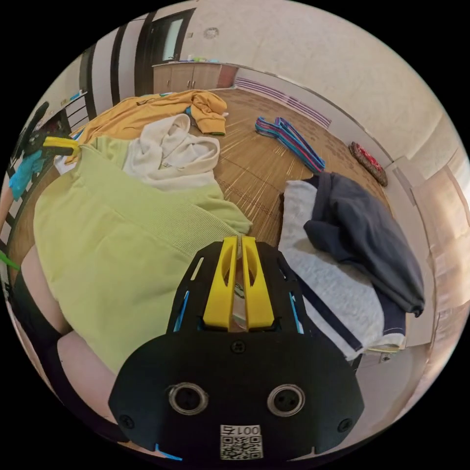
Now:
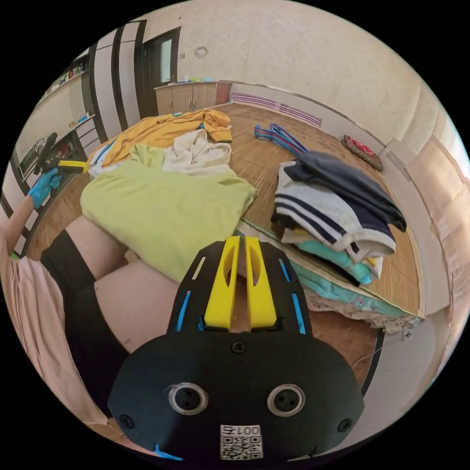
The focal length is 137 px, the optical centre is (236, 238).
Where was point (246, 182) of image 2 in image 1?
[234, 208]
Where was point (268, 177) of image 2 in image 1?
[267, 197]
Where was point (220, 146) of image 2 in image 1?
[204, 142]
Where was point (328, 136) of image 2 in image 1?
[336, 140]
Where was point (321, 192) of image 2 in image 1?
[352, 278]
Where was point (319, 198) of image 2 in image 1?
[347, 293]
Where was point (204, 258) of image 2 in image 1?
on the gripper
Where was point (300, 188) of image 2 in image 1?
[322, 264]
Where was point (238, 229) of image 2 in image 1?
hidden
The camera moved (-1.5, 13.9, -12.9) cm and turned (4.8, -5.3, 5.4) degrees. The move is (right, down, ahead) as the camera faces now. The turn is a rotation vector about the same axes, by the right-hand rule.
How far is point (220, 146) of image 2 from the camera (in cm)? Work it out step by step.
Same point in image 1: (204, 142)
Lens distortion: too large to triangulate
Estimated depth ≈ 47.3 cm
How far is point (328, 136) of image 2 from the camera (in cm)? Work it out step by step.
Same point in image 1: (336, 140)
Lens distortion: too large to triangulate
Estimated depth ≈ 129.6 cm
